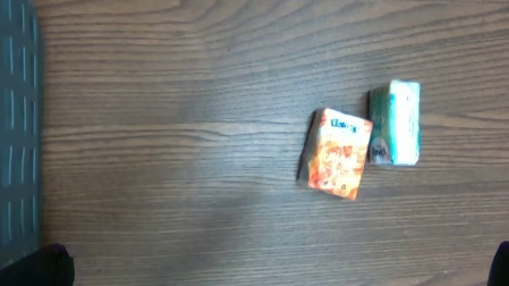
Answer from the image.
Question: If the gripper fingers can only open to 8.9 cm, is the teal packet narrow enough to fit between them?
1: No
2: Yes
Answer: 2

Question: Would the orange box at x=338, y=140 have to shift to the right or to the left to be centred horizontally in the shot?
1: left
2: right
Answer: 1

Question: From this view, does the orange box at x=338, y=140 appear narrower than 2 cm?
1: Yes
2: No
Answer: 2

